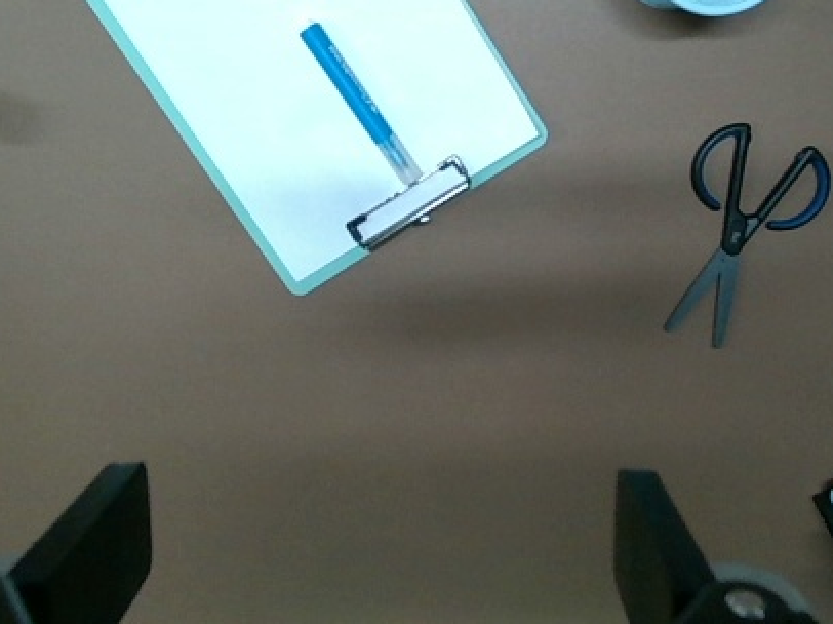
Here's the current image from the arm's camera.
Question: Find: distance between gripper tips and the blue marker.
(A) 81cm
(B) 42cm
Answer: B

